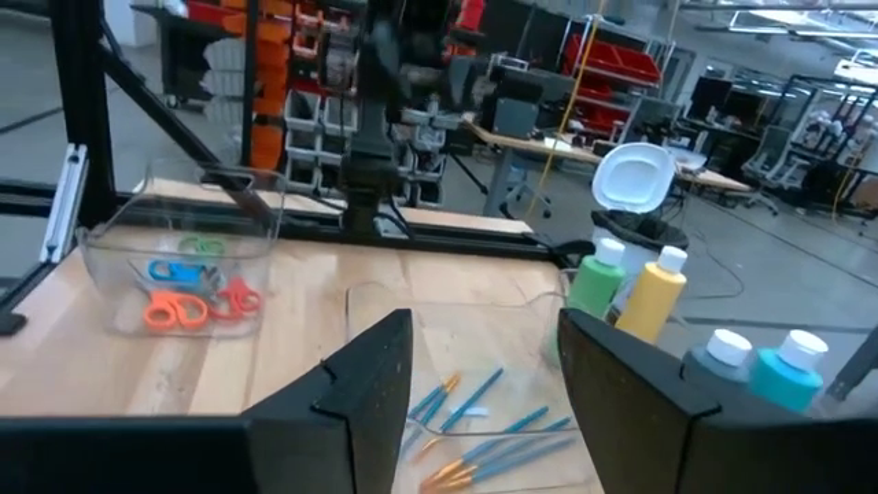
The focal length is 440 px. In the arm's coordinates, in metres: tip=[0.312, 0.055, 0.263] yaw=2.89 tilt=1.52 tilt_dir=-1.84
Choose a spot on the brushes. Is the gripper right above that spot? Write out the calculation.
Brushes: pixel (471, 402)
Spot straight below the gripper: below the picture
Error right in the picture ≈ 0.068 m
Error up in the picture ≈ 0.265 m
Picture right, in the arm's axes = (cos(yaw), sin(yaw)) = (cos(2.89), sin(2.89)) = (-0.969, 0.249)
Picture up, in the arm's axes = (-sin(yaw), cos(yaw)) = (-0.249, -0.969)
Move = error right × picture right + error up × picture up = 0.068 × (-0.969, 0.249) + 0.265 × (-0.249, -0.969) = (-0.132, -0.240) m
Target = tip + move = (0.312, 0.055) + (-0.132, -0.240) = (0.180, -0.185) m
Distance to move = √((-0.132)² + (-0.240)²) = 0.274 m
Lined up (within 0.02 m)? 0.274 ≥ 0.02, so no
